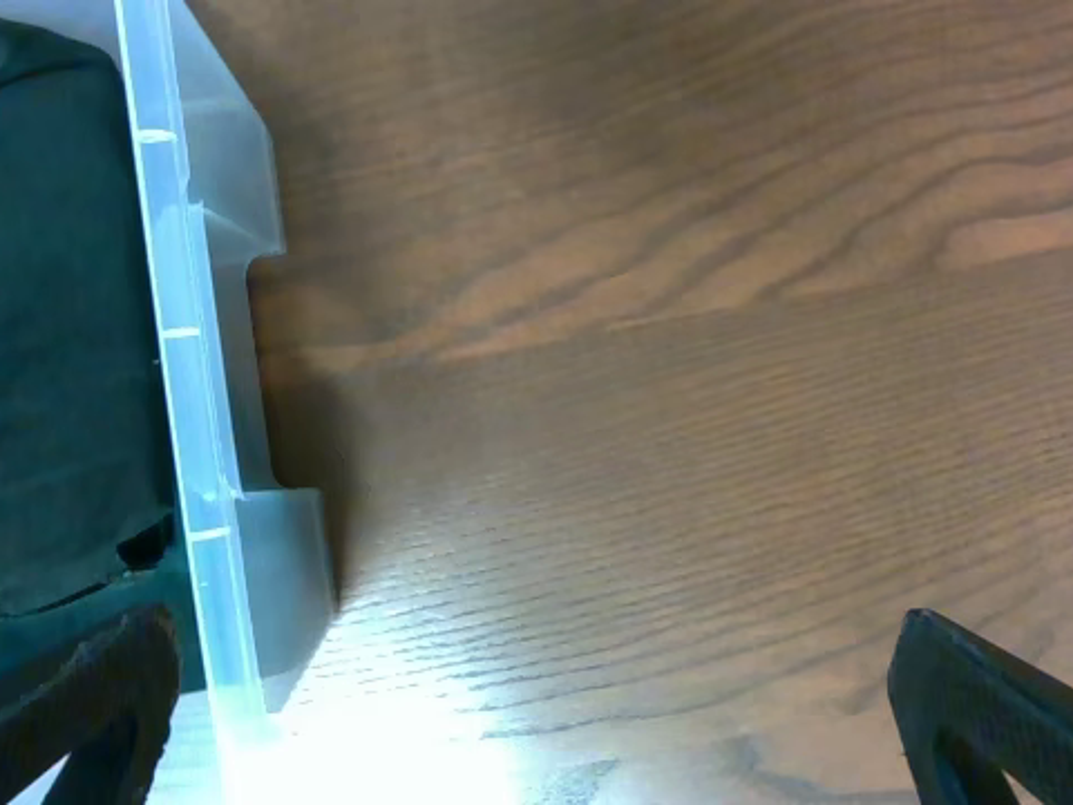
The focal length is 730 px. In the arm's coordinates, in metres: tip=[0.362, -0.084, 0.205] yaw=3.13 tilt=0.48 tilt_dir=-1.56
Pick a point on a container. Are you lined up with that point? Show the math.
Container: pixel (209, 200)
Where the gripper would land: (538, 509)
Gap right in the picture ≈ -0.096 m
Gap up in the picture ≈ 0.099 m
Picture right, in the arm's axes = (cos(yaw), sin(yaw)) = (cos(3.13), sin(3.13)) = (-1.000, 0.012)
Picture up, in the arm's axes = (-sin(yaw), cos(yaw)) = (-0.012, -1.000)
Move = gap right · picture right + gap up · picture up = -0.096 · (-1.000, 0.012) + 0.099 · (-0.012, -1.000) = (0.095, -0.100) m
New position = tip + move = (0.362, -0.084) + (0.095, -0.100) = (0.457, -0.184) m
Distance to move = √(0.095² + (-0.100)²) = 0.138 m
Lined up (within 0.02 m)? 0.138 ≥ 0.02, so no
